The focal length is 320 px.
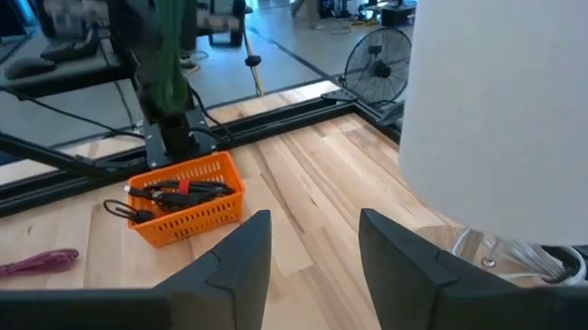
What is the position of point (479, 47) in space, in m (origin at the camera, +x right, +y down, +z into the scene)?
(0.094, -0.060, 0.163)

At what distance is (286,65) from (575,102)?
342.2 cm

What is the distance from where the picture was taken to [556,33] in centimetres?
13.8

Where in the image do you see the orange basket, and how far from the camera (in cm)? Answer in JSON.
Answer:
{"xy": [176, 201], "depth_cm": 44.1}

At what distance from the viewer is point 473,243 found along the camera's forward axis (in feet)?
0.993

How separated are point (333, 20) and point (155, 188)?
4.866 metres

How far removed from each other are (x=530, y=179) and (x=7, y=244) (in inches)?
24.65

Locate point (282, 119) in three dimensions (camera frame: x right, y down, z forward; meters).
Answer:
(-0.026, -0.097, 0.684)

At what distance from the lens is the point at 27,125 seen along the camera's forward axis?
8.480ft

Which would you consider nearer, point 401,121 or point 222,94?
point 401,121

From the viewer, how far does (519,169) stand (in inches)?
6.78

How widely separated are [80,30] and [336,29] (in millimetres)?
4518

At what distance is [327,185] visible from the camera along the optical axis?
51.3 centimetres

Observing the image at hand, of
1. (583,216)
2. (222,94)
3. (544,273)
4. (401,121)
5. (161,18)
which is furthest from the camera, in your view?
(222,94)

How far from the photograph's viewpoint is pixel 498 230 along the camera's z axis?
0.195m

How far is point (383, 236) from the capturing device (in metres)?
0.085

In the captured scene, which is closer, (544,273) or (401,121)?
(544,273)

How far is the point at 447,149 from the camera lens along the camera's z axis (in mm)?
201
